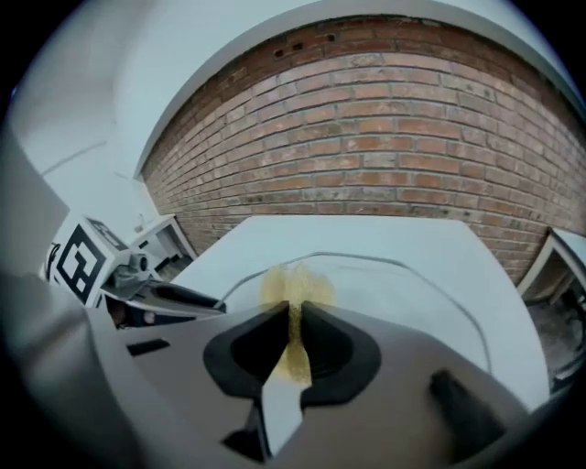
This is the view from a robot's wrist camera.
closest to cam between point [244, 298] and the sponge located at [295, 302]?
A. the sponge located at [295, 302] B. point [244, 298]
A
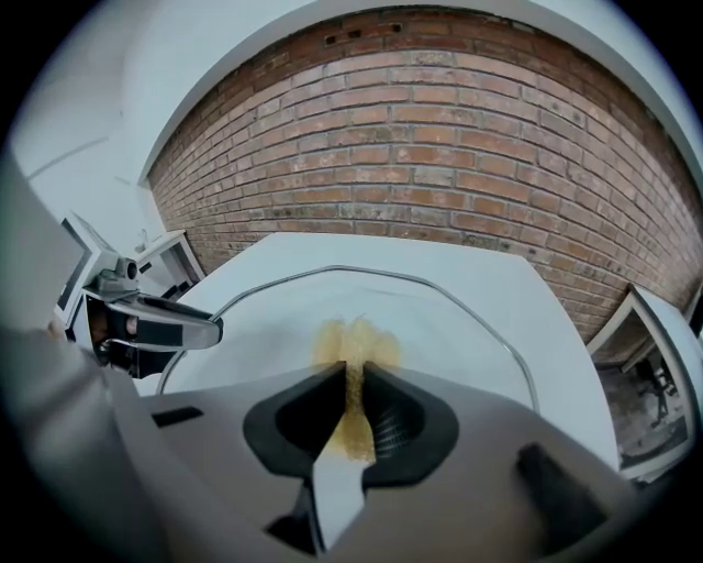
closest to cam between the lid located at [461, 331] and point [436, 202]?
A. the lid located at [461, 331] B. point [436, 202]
A
